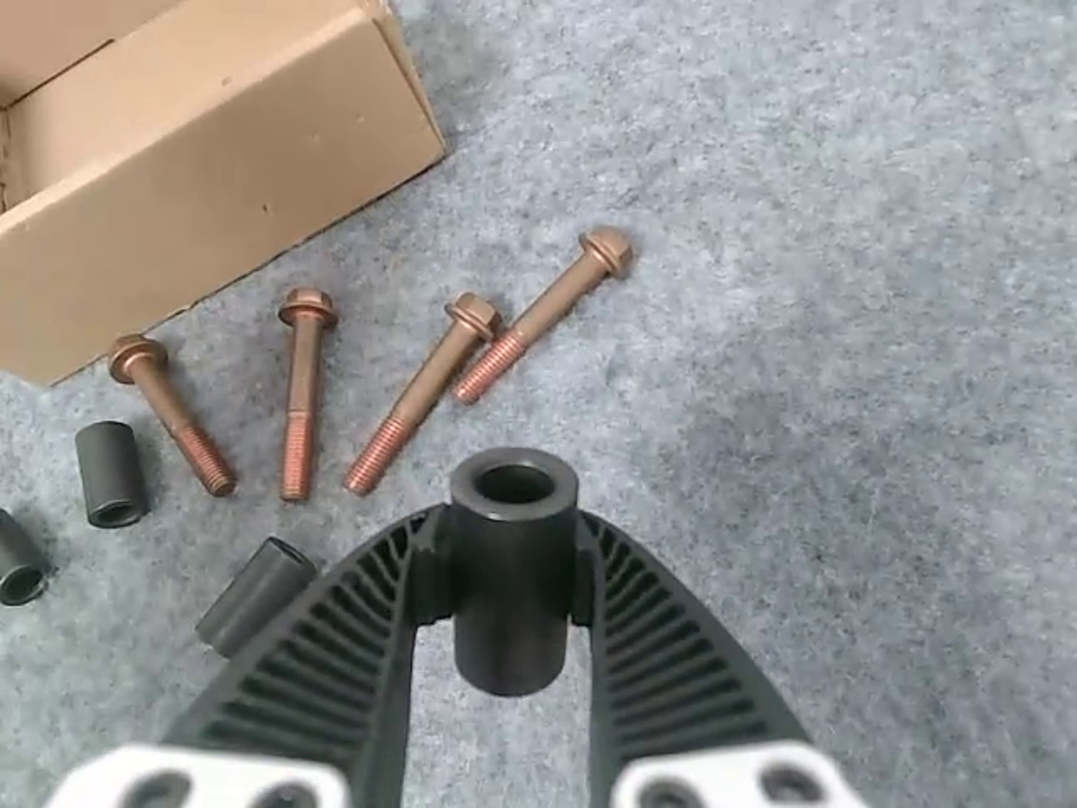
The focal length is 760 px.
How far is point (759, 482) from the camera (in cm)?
22.0
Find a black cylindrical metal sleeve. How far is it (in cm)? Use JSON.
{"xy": [510, 520], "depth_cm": 10.1}
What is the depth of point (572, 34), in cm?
30.7
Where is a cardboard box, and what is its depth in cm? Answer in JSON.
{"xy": [233, 125], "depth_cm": 24.3}
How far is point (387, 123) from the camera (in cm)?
27.2
